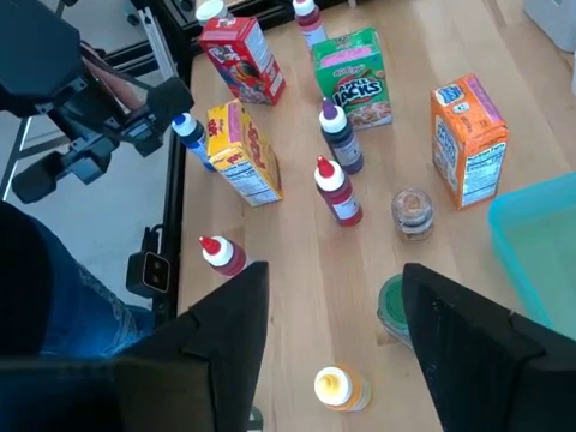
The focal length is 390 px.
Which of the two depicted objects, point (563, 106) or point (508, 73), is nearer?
point (563, 106)

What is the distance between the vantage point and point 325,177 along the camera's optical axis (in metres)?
0.379

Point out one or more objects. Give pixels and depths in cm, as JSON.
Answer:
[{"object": "table", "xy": [280, 259], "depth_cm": 46.8}]

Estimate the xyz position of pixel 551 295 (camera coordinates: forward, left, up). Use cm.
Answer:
(35.3, -24.7, -7.5)

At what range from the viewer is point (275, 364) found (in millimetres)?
416

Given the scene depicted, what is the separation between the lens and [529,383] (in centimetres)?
5.5

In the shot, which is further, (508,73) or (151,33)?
(151,33)

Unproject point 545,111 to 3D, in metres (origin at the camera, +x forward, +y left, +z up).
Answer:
(0.434, -0.297, 0.121)

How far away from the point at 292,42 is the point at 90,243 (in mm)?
1518

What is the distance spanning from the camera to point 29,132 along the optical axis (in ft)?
7.738

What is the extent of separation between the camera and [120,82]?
355 mm

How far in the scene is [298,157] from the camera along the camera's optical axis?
1.726ft

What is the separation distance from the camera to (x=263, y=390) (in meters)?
0.408

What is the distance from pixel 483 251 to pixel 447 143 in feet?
0.392

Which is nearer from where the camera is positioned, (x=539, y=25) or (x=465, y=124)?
(x=465, y=124)

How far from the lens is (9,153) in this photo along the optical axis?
2.335 metres

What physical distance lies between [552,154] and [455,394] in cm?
43.1

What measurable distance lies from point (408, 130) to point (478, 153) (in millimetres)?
167
